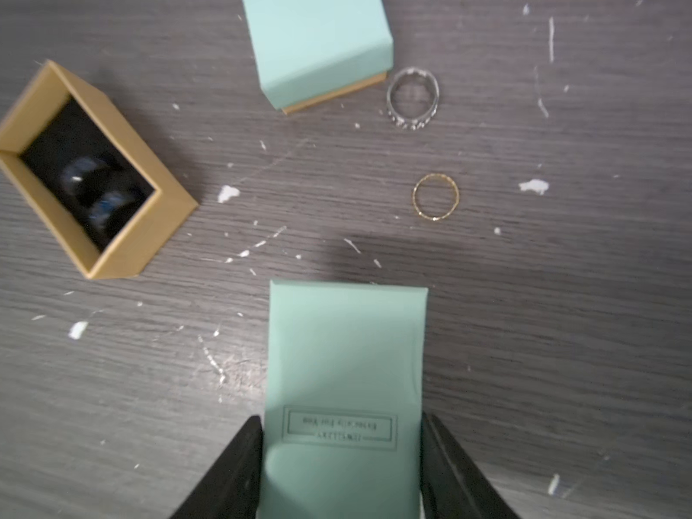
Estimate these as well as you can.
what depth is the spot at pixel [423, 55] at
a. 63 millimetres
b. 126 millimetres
b
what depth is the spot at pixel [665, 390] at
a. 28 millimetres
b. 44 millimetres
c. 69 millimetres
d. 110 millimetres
d
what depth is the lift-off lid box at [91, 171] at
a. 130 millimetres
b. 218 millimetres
a
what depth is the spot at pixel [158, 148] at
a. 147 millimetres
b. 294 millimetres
a
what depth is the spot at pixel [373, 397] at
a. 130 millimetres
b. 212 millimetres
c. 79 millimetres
c
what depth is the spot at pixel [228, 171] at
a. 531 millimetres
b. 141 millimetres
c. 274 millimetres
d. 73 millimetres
b
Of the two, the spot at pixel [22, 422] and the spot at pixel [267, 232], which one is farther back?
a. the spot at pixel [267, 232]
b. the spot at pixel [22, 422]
b
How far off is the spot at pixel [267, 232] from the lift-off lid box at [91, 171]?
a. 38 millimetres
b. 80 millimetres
b
